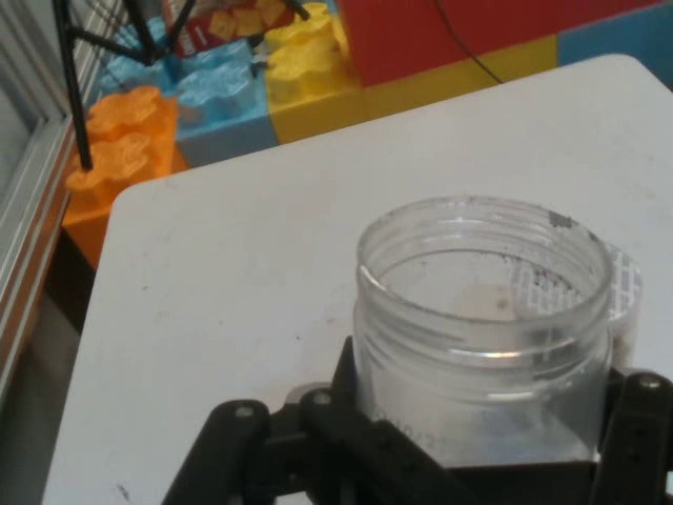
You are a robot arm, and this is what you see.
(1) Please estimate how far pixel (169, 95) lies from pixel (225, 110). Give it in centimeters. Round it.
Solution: 15 centimeters
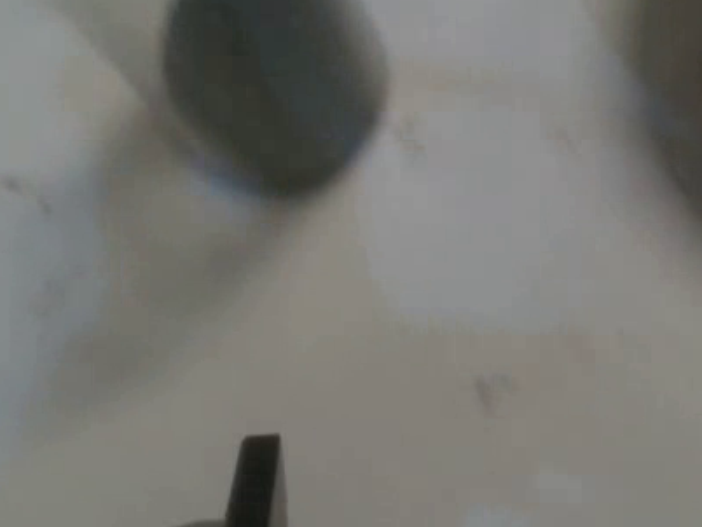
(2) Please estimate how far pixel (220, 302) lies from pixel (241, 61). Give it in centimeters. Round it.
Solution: 8 centimeters
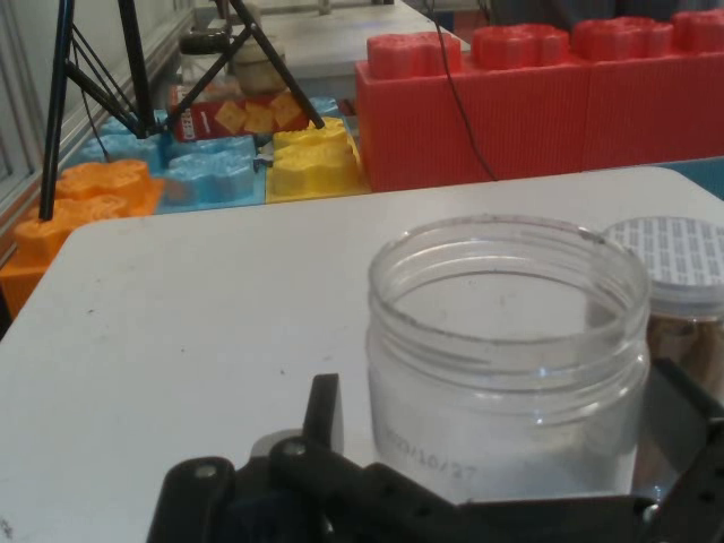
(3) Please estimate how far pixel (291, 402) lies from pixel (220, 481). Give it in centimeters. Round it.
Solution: 27 centimeters
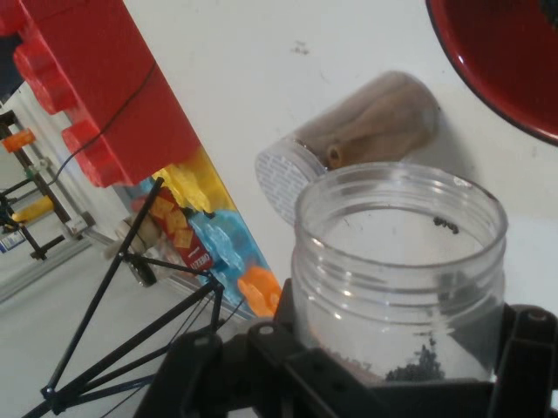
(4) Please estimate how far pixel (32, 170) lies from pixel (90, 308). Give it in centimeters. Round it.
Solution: 105 centimeters
